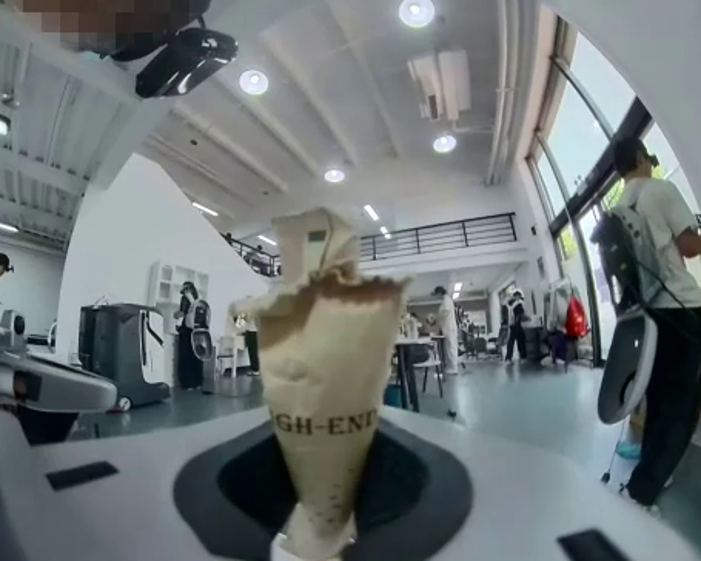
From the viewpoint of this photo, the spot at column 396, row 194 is 22 ft away.
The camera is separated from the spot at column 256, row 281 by 17 ft.
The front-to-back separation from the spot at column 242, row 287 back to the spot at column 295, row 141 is 4 ft.
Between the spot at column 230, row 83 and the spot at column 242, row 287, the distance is 16 ft.
